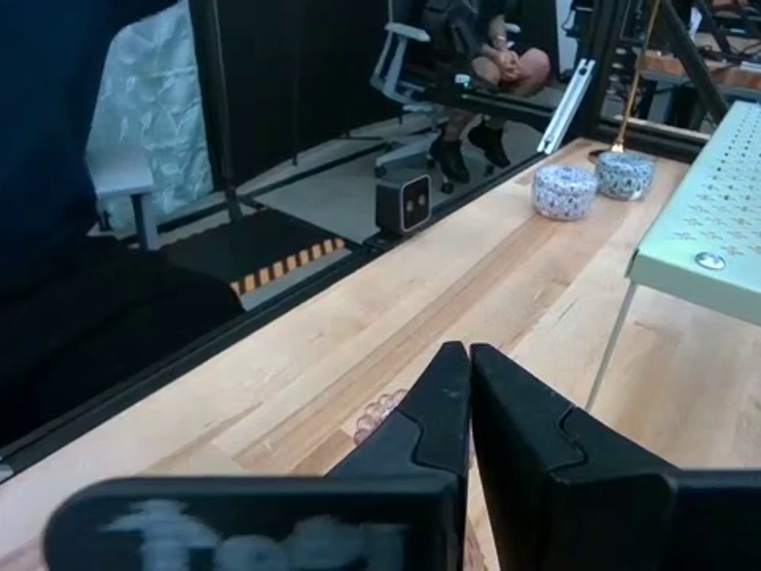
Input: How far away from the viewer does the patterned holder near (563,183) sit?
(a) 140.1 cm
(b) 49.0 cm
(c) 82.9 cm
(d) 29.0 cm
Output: b
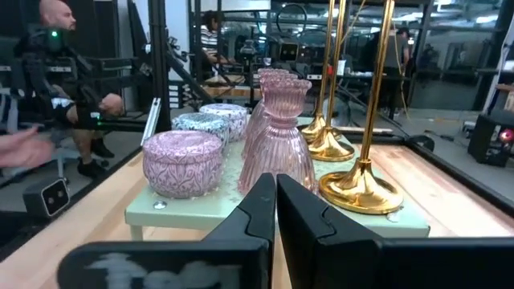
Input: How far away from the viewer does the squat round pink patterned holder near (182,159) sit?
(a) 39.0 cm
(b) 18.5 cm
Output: b
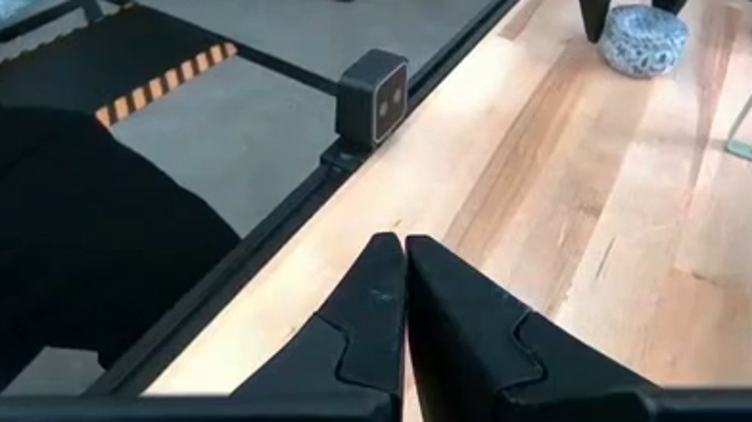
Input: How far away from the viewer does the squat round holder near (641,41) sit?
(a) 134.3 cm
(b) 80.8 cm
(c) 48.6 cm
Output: c
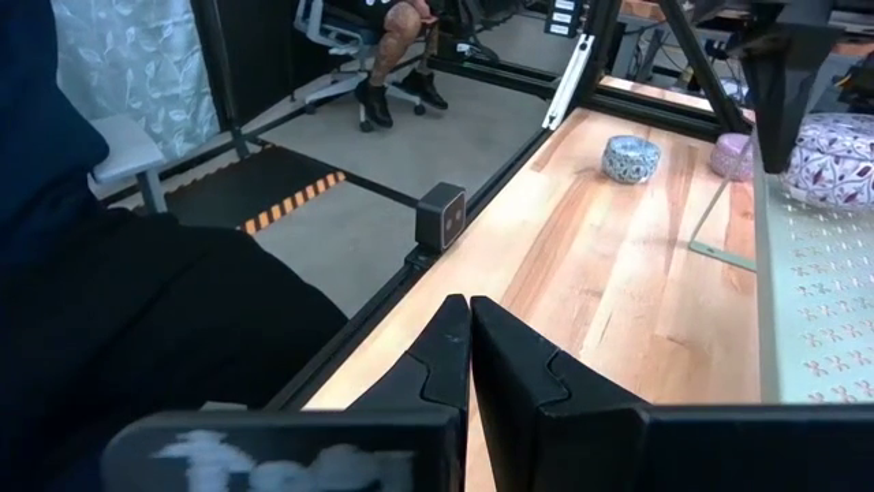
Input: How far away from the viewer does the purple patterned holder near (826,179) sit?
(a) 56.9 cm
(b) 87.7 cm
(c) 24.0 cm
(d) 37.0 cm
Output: c
